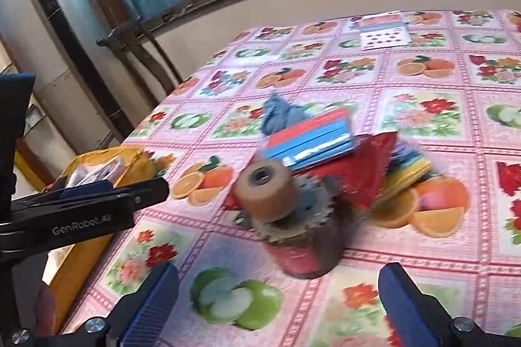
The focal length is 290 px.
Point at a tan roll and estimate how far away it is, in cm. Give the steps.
Location: (265, 189)
Edge pixels: (257, 161), (273, 221)
Apparent span = √((273 − 257)² + (221 − 161)²) = 62 px
Actual span ≈ 3.7 cm
Depth = focal length × actual span ÷ apparent span = 290 × 3.7 ÷ 62 = 17.3 cm
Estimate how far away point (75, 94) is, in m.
1.778
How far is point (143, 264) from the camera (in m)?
0.281
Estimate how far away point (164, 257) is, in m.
0.277
